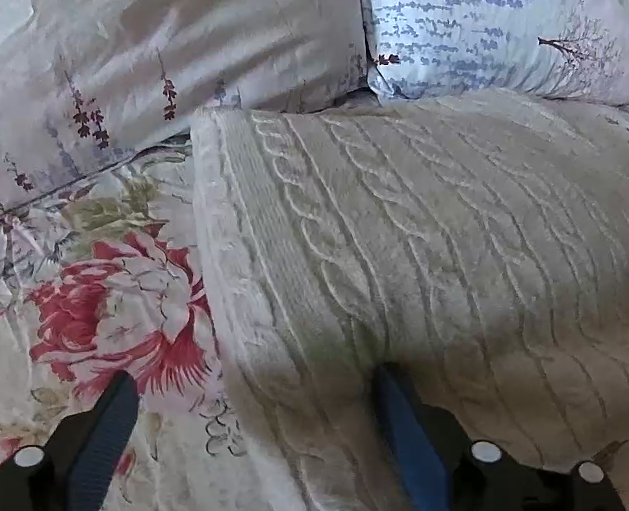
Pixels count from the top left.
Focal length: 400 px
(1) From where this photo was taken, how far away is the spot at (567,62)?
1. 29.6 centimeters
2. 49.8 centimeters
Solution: 1
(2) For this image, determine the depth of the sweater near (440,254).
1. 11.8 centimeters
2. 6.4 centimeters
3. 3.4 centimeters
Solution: 1
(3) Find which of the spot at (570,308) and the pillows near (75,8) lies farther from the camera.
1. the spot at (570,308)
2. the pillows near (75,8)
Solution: 2
